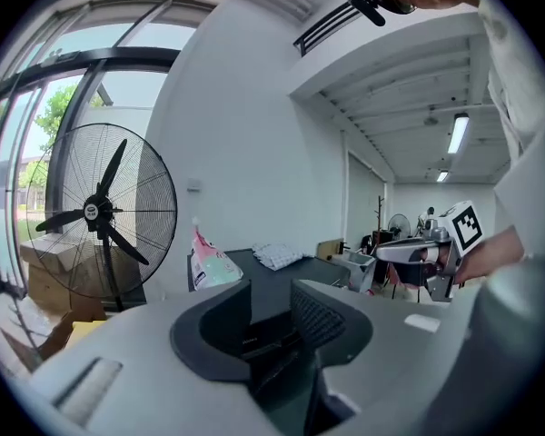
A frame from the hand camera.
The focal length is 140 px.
> What depth would a depth sensor at the camera report for the spot at pixel [156, 175]?
Options: 9.7 cm | 17.1 cm | 30.0 cm | 52.6 cm
52.6 cm
> Which is closer to where the photo was taken from, the spot at pixel [340, 135] or the spot at pixel [213, 193]?
Options: the spot at pixel [340, 135] | the spot at pixel [213, 193]
the spot at pixel [213, 193]
> Give me the range from the camera to the spot at pixel [312, 128].
Options: 32.6 cm | 136.6 cm | 52.5 cm | 84.7 cm
136.6 cm
> The spot at pixel [162, 240] and the spot at pixel [301, 164]: which one is nearer to the camera?
Options: the spot at pixel [301, 164] | the spot at pixel [162, 240]
the spot at pixel [162, 240]
> the camera and the spot at pixel [143, 214] less than 100 cm apart?
Options: No | Yes
Yes
> For the log: distance between the spot at pixel [162, 240] and the spot at pixel [143, 214]?
Options: 16.7 cm | 10.4 cm | 26.7 cm | 42.8 cm
16.7 cm
